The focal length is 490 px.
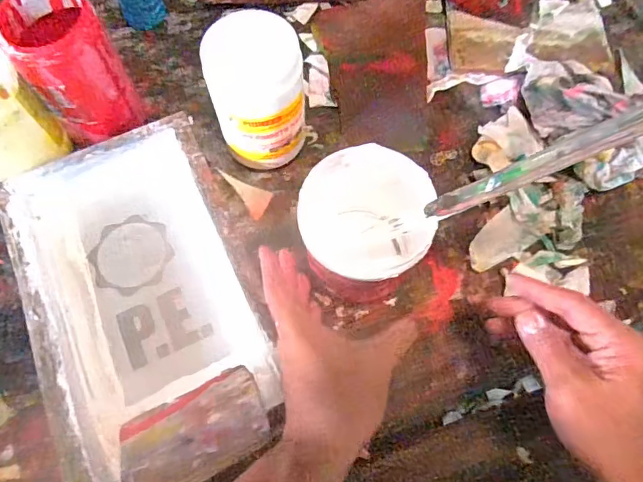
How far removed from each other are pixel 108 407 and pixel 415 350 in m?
0.302

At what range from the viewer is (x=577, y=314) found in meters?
0.358

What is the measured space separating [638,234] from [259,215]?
40.9 cm

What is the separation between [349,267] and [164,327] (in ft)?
0.704

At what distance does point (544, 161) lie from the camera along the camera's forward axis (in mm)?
330

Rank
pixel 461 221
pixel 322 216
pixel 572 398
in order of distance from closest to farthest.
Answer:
pixel 572 398
pixel 322 216
pixel 461 221

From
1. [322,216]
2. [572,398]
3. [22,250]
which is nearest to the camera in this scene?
[572,398]

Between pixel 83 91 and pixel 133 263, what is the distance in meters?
0.184

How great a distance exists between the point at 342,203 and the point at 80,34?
0.952 feet

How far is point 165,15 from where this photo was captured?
2.150 feet

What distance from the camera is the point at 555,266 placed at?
517 millimetres

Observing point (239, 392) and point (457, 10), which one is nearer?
point (239, 392)

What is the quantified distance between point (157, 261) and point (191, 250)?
0.127 ft

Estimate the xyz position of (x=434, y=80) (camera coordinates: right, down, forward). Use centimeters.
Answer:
(13.8, -19.9, 60.3)

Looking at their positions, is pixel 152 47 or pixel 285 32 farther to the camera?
pixel 152 47

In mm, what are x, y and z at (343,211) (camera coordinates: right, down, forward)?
(18, -26, 420)

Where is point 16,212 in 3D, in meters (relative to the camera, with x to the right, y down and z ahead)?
(-0.322, -0.030, 0.495)

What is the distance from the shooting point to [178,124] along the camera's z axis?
0.530 metres

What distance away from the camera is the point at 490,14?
0.616 meters

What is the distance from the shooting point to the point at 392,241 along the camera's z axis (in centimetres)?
41.4

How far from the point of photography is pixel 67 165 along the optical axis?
517 mm

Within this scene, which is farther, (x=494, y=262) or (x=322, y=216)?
(x=494, y=262)

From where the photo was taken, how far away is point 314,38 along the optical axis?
2.083 ft
